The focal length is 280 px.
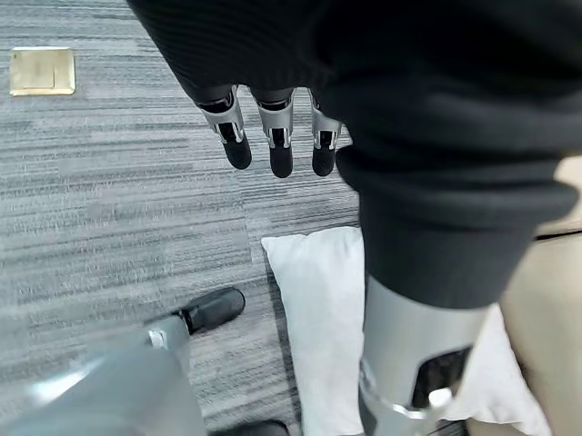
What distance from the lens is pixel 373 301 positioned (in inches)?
2.59

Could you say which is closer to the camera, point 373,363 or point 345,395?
point 373,363

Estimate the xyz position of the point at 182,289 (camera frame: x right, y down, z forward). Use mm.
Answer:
(-223, 107, 556)

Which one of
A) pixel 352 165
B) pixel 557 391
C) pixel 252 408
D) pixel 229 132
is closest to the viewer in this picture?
pixel 352 165

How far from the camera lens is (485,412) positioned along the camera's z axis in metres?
0.39

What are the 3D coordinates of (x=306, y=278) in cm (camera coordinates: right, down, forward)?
(1.8, 8.1, 52.3)

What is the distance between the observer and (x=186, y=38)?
6.9 centimetres

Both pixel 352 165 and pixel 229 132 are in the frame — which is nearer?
pixel 352 165

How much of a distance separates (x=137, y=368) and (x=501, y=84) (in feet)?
1.02

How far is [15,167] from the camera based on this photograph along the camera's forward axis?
0.53 meters

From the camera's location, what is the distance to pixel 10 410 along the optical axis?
18.21 inches

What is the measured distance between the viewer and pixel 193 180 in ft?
1.97

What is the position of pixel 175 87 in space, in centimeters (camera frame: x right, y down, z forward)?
(-26.6, -32.0, 62.5)

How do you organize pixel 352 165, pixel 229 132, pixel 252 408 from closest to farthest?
pixel 352 165, pixel 229 132, pixel 252 408

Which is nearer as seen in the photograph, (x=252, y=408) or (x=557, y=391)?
(x=557, y=391)

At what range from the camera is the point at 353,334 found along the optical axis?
0.48m

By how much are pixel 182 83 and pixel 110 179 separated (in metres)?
0.57

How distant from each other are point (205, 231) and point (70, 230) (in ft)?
0.79

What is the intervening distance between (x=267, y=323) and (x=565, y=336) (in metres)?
0.46

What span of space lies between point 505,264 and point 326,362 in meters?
0.48

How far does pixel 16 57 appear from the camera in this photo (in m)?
0.56

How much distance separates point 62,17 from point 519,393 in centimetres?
106.2

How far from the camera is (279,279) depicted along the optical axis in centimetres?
55.7
